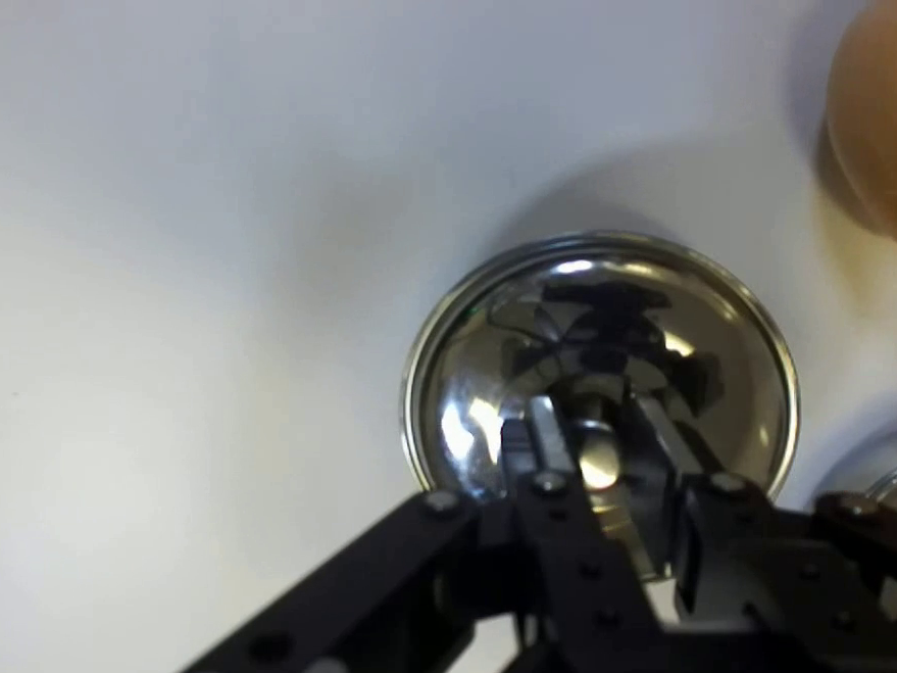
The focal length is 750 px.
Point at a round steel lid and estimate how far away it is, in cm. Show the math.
Position in the image: (595, 307)
Edges: (408, 366), (791, 363)
Span in the image = √((791 − 408)² + (366 − 363)²) = 383 px
Real span ≈ 9.5 cm
Depth = focal length × real span ÷ span in the image = 750 × 9.5 ÷ 383 = 18.6 cm
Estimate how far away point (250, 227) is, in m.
0.19
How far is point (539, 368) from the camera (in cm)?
18.5
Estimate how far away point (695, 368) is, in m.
0.18
